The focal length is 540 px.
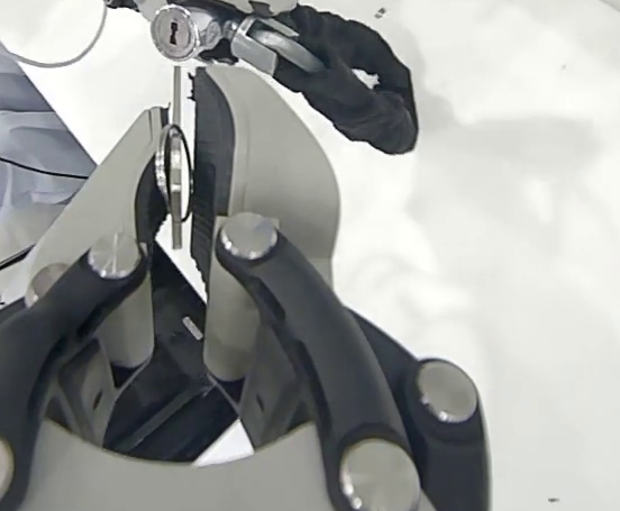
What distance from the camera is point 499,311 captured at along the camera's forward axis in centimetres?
43.6

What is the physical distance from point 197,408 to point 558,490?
0.591 metres

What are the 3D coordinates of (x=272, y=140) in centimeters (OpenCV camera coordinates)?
(-0.7, -2.1, 10.3)

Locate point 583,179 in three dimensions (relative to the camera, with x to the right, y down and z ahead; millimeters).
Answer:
(187, -53, 403)

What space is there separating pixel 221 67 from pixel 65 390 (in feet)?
0.233

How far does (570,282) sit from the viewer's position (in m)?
0.418

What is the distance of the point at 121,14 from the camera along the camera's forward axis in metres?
0.493

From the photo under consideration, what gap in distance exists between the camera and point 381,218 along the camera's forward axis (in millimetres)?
451

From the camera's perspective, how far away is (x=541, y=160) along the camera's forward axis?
1.340ft

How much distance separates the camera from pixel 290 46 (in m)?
0.185

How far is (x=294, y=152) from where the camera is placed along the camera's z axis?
4.10 inches

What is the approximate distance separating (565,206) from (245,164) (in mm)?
362

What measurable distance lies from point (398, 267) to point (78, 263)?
385 mm

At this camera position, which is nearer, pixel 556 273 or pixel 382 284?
pixel 556 273

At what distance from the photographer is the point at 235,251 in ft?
0.286

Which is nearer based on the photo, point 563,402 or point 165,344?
point 563,402
